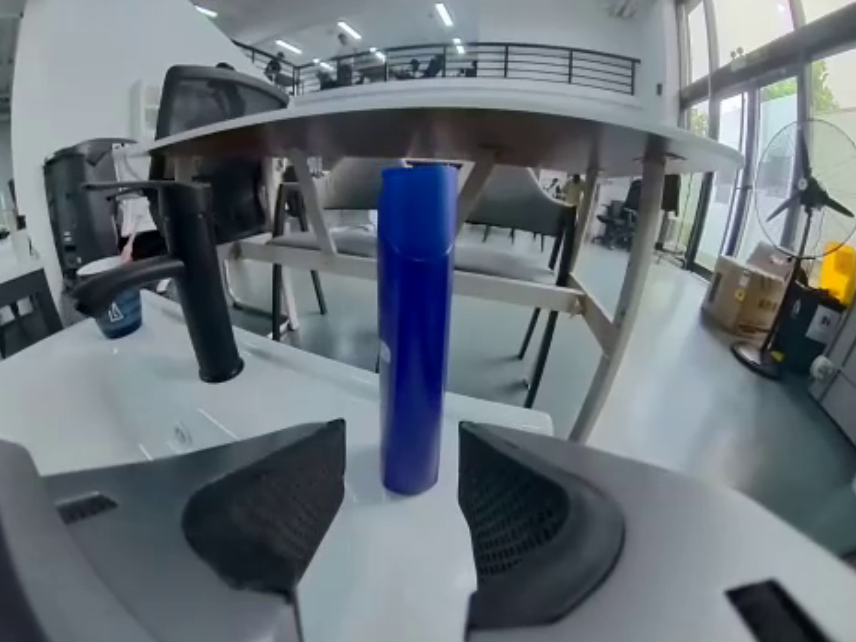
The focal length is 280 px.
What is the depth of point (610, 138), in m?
0.267
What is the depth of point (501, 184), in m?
0.868
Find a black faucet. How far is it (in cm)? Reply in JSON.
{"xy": [199, 286], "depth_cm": 19.2}
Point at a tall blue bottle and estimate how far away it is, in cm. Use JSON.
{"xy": [418, 322], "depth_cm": 10.6}
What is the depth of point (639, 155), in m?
0.298
